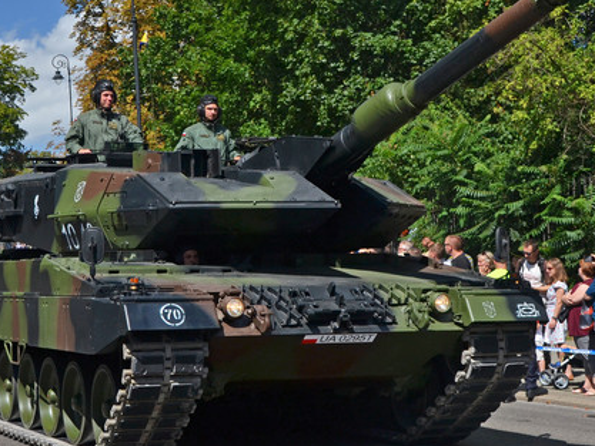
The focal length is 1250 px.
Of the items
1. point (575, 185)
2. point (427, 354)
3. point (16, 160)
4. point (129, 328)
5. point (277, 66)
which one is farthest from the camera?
point (277, 66)

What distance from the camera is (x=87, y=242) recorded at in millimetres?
9035

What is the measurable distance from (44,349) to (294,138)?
9.59 ft

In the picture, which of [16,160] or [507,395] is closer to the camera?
[507,395]

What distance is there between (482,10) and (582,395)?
13.6 metres

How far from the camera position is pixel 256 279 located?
9.76 meters

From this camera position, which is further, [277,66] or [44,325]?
[277,66]

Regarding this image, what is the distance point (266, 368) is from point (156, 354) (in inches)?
45.4

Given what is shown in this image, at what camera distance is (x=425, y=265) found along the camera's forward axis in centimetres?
1166

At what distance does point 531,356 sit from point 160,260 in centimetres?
316

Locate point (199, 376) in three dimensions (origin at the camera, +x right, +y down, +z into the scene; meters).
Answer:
(-0.69, 1.08, 8.78)

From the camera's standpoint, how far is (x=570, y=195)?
66.8 feet

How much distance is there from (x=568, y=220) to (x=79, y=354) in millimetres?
11075

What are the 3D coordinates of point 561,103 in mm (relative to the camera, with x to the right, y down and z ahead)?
(4569, -2079, 21844)

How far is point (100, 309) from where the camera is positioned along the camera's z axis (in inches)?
351

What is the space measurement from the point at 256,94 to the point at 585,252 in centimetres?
1344

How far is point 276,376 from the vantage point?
9629 millimetres

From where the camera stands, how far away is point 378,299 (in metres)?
9.77

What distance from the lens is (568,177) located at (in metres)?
21.8

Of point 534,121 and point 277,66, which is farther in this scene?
point 277,66

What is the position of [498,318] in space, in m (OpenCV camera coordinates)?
(1.58, 0.75, 9.95)

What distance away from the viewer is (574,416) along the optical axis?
43.6 ft

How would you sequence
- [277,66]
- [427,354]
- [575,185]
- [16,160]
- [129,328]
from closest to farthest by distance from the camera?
[129,328], [427,354], [16,160], [575,185], [277,66]
